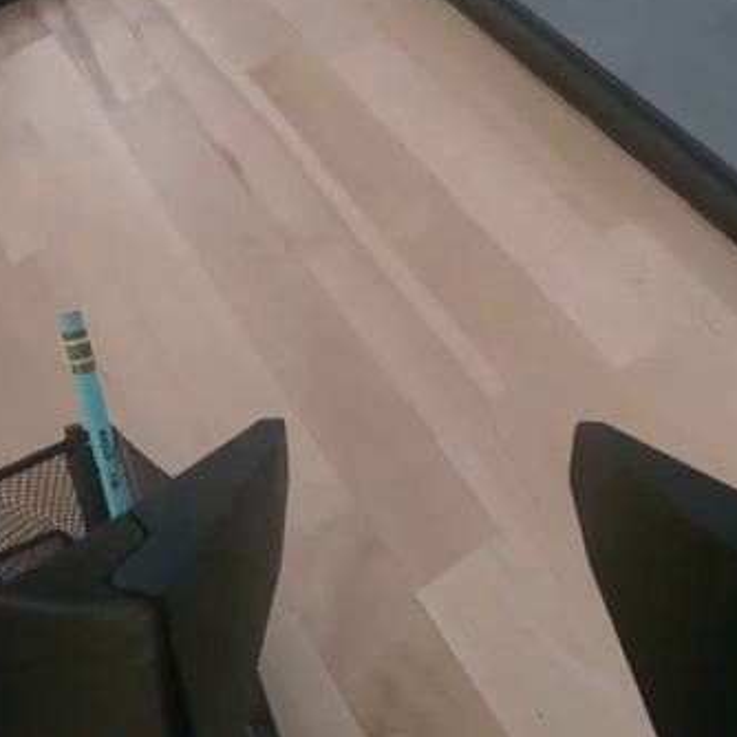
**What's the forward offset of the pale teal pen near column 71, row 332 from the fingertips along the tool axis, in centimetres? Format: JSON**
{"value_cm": 12.3}

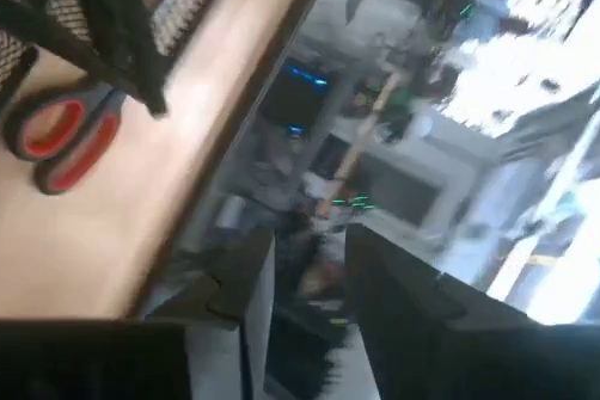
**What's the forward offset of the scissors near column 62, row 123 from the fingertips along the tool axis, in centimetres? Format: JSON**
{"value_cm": 13.4}

